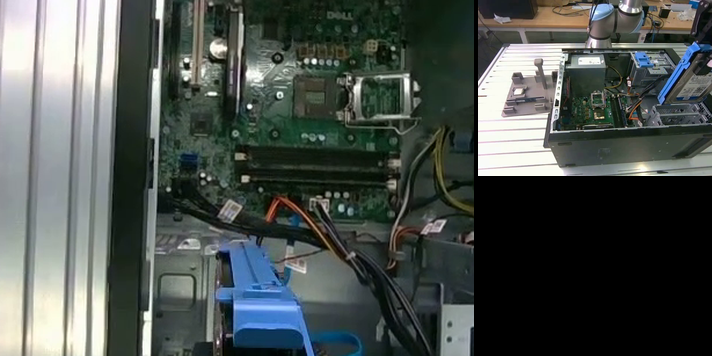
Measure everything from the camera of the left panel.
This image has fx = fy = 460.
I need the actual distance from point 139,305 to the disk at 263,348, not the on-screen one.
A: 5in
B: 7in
B
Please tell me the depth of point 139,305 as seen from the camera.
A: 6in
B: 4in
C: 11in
C
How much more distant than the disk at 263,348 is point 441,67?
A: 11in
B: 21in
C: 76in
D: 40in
A
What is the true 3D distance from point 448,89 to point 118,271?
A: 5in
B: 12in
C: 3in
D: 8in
B
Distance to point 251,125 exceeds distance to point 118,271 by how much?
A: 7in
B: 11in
A
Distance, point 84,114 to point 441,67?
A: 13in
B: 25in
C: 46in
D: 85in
A
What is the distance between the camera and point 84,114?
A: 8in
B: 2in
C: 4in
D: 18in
D
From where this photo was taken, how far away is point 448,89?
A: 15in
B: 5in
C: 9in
A
